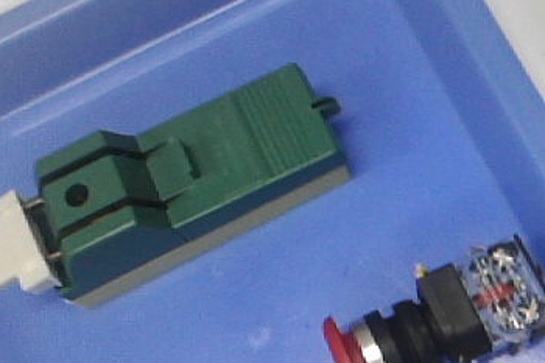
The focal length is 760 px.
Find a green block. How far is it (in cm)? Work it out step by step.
Location: (134, 204)
Edges: (45, 243), (333, 101)
Size in pixels = √((333 - 45)² + (243 - 101)²) = 321 px
Actual size ≈ 11.7 cm
Depth = focal length × actual size / size in pixels = 760 × 11.7 / 321 = 27.7 cm
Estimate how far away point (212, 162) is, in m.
0.28
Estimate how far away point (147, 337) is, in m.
0.30
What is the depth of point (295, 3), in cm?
32.8
